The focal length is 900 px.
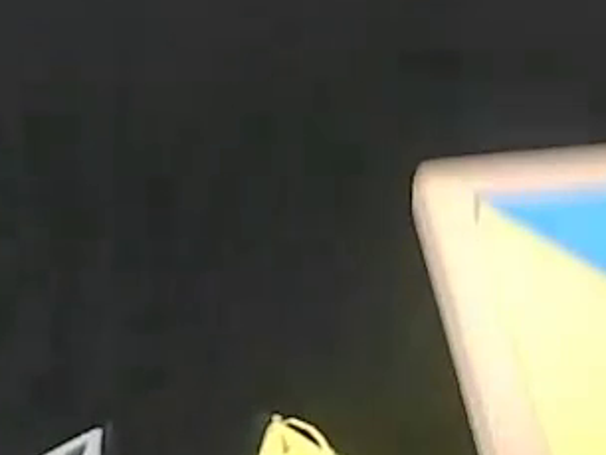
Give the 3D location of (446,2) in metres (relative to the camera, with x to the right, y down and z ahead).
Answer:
(0.036, -0.058, 0.250)

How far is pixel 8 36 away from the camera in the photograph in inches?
9.08

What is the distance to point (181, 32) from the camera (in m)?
0.24

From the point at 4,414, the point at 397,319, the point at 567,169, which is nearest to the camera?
the point at 4,414

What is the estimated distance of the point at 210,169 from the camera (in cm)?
21.1

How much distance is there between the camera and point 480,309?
0.20 metres

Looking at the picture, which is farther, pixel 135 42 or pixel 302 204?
pixel 135 42

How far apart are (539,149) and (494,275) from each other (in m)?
0.04

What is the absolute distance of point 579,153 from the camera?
22.4 cm

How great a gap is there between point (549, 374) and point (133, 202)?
9.5 centimetres

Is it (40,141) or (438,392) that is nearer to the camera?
(438,392)

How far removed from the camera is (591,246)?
0.679 feet

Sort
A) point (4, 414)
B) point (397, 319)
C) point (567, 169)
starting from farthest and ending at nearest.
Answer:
point (567, 169) > point (397, 319) > point (4, 414)

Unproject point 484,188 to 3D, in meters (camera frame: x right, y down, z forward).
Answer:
(0.040, -0.008, 0.213)

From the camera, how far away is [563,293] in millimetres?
200

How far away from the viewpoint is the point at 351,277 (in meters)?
0.20

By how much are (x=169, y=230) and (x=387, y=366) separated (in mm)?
56

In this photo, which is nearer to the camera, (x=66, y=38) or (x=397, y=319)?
(x=397, y=319)

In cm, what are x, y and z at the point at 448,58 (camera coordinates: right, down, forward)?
(3.5, -4.2, 23.8)

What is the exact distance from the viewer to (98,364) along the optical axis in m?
0.18

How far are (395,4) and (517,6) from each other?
0.103 feet

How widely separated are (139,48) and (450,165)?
8.3cm

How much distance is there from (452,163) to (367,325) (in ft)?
0.16
